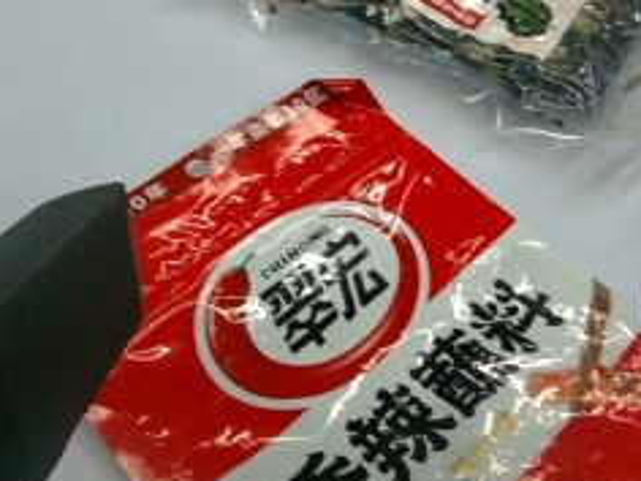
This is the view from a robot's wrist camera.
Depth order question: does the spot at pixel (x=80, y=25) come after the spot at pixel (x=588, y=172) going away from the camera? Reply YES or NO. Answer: YES
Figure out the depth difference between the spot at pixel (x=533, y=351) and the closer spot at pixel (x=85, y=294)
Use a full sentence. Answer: With the spot at pixel (x=85, y=294) set to zero depth, the spot at pixel (x=533, y=351) sits at 4.2 inches.
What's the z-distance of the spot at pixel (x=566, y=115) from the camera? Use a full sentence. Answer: From where the picture was taken, the spot at pixel (x=566, y=115) is about 9.1 inches away.
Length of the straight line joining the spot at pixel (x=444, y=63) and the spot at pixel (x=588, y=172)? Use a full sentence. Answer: The direct distance between the spot at pixel (x=444, y=63) and the spot at pixel (x=588, y=172) works out to 3.0 inches.
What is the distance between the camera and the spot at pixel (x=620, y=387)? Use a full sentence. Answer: Looking through the camera, the spot at pixel (x=620, y=387) is about 6.8 inches away.
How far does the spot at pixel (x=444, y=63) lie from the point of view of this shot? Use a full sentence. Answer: The photo places the spot at pixel (x=444, y=63) at a depth of 9.9 inches.
